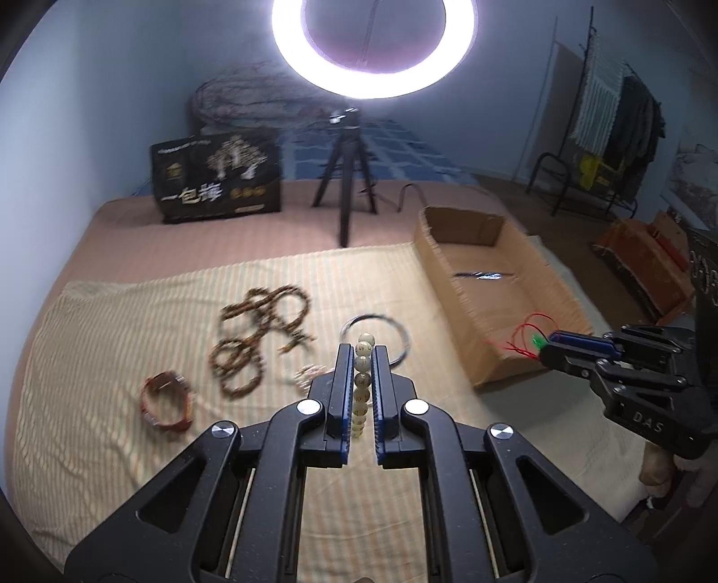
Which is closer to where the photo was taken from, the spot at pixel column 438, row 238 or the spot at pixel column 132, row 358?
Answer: the spot at pixel column 132, row 358
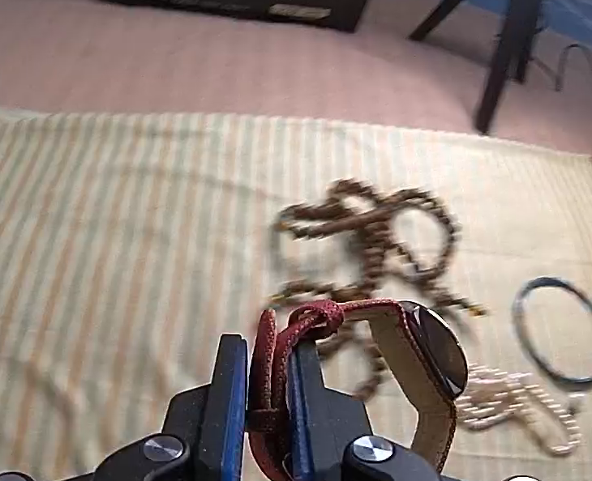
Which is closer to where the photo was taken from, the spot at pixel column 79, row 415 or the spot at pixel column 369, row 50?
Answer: the spot at pixel column 79, row 415
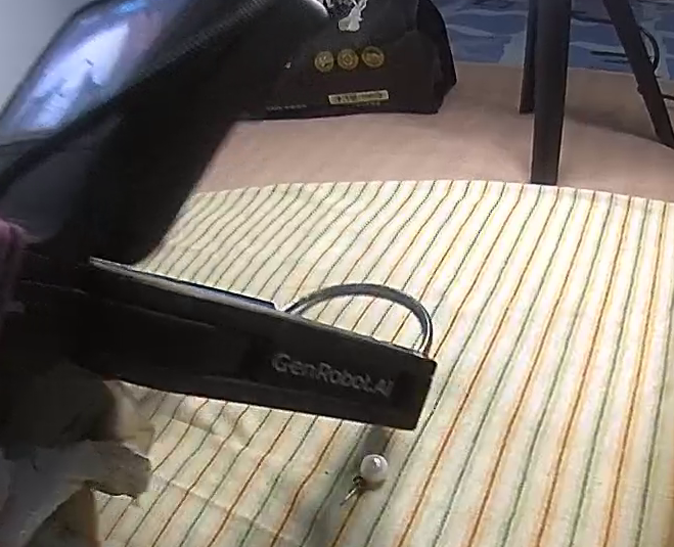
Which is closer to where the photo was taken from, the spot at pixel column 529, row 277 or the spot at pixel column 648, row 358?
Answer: the spot at pixel column 648, row 358
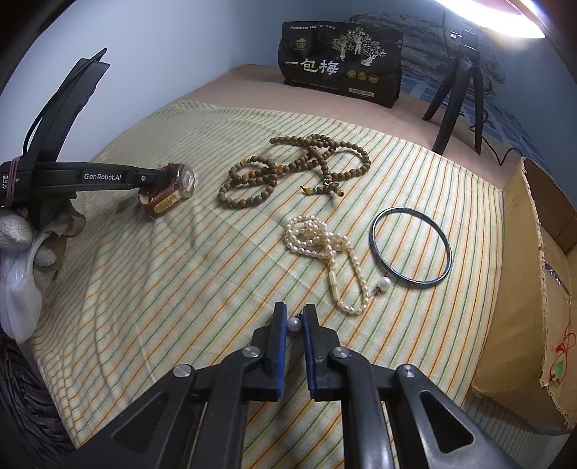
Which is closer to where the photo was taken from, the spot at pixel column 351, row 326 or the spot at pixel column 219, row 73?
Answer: the spot at pixel column 351, row 326
